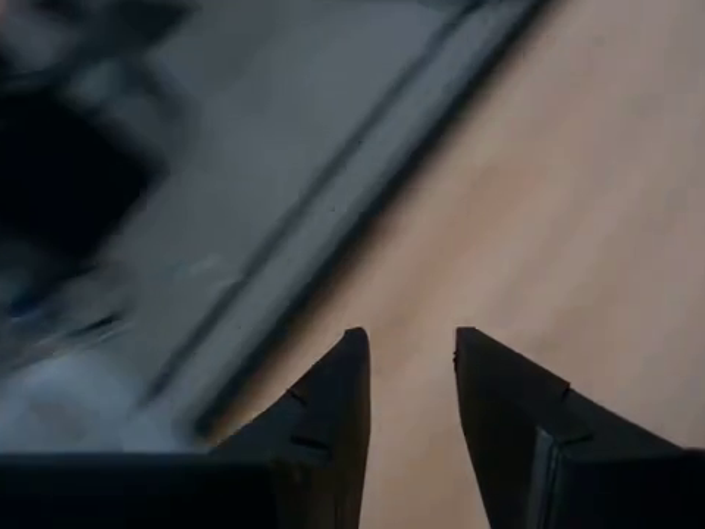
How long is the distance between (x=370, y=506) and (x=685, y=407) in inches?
7.05

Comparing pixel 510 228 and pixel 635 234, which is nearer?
pixel 635 234

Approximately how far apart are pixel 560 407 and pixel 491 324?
244mm

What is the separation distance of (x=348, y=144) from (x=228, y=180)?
0.478 m

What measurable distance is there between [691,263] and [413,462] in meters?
0.198

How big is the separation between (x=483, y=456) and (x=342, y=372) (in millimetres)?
30

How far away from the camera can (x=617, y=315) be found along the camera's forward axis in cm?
27.1

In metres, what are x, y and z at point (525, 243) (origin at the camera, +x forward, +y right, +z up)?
(0.320, 0.117, 0.014)

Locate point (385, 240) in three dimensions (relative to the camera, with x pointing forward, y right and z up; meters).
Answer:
(0.376, 0.026, 0.019)

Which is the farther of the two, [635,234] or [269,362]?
[269,362]

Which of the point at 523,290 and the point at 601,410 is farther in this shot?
the point at 523,290

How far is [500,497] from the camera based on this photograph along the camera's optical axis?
0.078 m

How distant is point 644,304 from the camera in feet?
0.877

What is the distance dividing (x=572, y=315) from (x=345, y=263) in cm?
17.2

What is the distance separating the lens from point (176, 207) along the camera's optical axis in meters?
1.800

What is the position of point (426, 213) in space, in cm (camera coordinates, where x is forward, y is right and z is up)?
(37.1, 5.8, 4.0)

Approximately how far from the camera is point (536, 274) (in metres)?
0.306

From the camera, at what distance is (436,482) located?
271 millimetres

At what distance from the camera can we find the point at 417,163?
395mm

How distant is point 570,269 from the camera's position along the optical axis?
297 millimetres

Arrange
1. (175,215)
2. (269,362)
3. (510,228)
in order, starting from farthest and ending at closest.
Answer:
1. (175,215)
2. (269,362)
3. (510,228)

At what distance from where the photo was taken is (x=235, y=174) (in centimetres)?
179.4

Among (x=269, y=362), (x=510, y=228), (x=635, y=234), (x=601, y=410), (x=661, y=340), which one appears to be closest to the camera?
(x=601, y=410)
